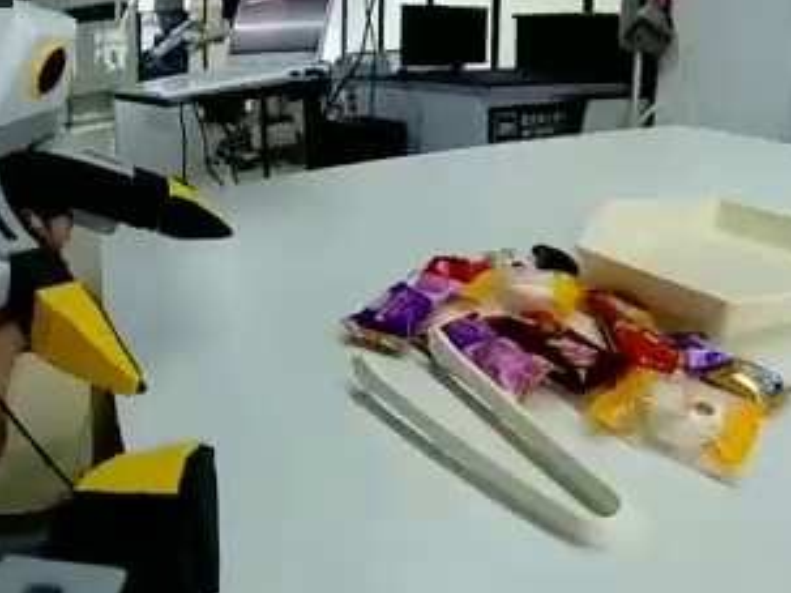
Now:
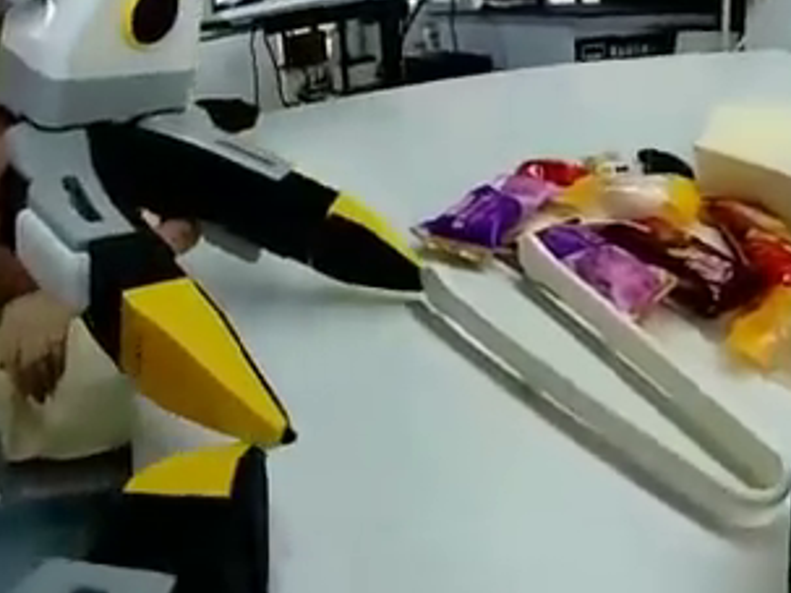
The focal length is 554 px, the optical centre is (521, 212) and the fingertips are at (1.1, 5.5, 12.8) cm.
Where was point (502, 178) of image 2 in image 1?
[415, 275]
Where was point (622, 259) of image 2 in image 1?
[510, 350]
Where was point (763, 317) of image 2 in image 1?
[618, 393]
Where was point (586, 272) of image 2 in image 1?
[480, 360]
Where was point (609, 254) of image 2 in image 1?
[499, 345]
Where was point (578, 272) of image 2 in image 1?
[474, 360]
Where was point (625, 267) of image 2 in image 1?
[511, 356]
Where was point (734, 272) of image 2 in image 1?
[598, 358]
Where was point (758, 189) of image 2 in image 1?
[628, 284]
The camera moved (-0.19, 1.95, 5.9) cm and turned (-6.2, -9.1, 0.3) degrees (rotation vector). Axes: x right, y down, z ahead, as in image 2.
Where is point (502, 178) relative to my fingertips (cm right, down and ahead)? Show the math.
Match in image 1: (415, 275)
Lens distortion: small
Without the rotation = (415, 275) rotated by (6.2, 9.1, -0.3) degrees = (505, 214)
Parallax in y = 214 − 178 = 36 px
Pixels from centre = 214 − 212 = 2 px
Depth = (focal length × move down − pixels from centre × move ahead) ÷ parallax = (554 × 1.95 − 2 × 5.9) ÷ 36 = (1080.3 − 11.8) ÷ 36 = 1068.5 ÷ 36 = 29.7 cm
Right of the camera = (x − centre x) × depth ÷ focal length = (502 − 521) × 29.7 ÷ 554 = -1.0 cm
Down from the camera = (y − centre y) × depth ÷ focal length = (178 − 212) × 29.7 ÷ 554 = -1.8 cm
From the fingertips = (right, down, depth) − fingertips = (-1.0, -1.8, 29.7) − (1.1, 5.5, 12.8) = (-2.1, -7.3, 16.9) cm
Between the fingers? no
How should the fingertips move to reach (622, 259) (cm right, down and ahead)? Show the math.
Match in image 1: (510, 350)
Lens distortion: too large to triangulate
Estimated depth ≈ 20.3 cm
Right of the camera = (x − centre x) × depth ÷ focal length = (622 − 521) × 20.3 ÷ 554 = 3.7 cm
Down from the camera = (y − centre y) × depth ÷ focal length = (259 − 212) × 20.3 ÷ 554 = 1.7 cm
From the fingertips = (right, down, depth) − fingertips = (3.7, 1.7, 20.3) − (1.1, 5.5, 12.8) = (2.6, -3.8, 7.5) cm
Between the fingers? no
